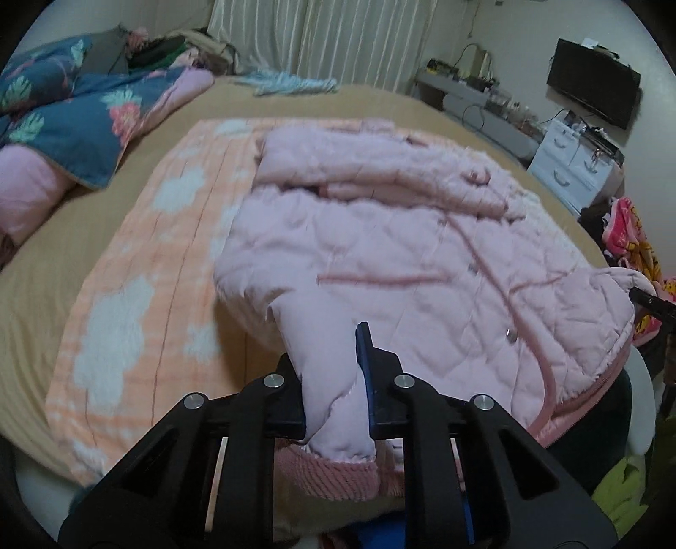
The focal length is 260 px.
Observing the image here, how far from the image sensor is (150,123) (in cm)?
51.7

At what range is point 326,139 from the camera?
40.4cm

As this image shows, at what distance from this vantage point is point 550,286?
0.285m

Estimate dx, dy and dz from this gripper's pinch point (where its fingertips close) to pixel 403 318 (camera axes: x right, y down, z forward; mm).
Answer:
(56, 7, 81)

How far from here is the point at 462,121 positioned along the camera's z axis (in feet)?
5.930

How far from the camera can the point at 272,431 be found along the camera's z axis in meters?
0.061

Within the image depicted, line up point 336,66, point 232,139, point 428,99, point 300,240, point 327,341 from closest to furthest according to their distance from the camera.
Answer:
point 327,341
point 300,240
point 232,139
point 336,66
point 428,99

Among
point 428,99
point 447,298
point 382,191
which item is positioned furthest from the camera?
point 428,99

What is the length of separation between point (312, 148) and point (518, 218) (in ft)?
1.363

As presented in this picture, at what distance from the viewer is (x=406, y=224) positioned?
32.7 cm

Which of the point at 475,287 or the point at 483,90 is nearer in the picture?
the point at 475,287

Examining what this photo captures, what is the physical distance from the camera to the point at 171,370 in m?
0.173

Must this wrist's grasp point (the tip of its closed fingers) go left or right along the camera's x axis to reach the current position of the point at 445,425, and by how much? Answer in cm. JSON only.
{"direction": "right", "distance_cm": 2.8}

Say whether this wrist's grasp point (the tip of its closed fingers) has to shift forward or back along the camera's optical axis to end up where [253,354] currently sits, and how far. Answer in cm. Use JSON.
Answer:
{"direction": "forward", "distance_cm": 7.4}

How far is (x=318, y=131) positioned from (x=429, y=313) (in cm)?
37.2

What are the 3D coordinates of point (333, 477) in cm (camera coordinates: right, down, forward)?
(-0.1, 6.0, 5.7)

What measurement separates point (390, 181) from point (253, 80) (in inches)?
51.40

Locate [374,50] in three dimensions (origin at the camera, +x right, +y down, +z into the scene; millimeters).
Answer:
(392, -2314, 2006)

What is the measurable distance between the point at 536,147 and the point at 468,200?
5.276 ft

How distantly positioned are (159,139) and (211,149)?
0.749 ft

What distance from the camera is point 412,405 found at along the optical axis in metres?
0.064

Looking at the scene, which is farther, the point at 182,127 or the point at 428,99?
the point at 428,99

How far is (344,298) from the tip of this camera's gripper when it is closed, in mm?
90

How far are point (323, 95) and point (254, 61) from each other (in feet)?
5.604

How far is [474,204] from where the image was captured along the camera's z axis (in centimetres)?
38.2

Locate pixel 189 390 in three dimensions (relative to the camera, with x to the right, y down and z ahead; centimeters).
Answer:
(-11.7, 9.6, 16.5)

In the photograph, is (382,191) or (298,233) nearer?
(298,233)
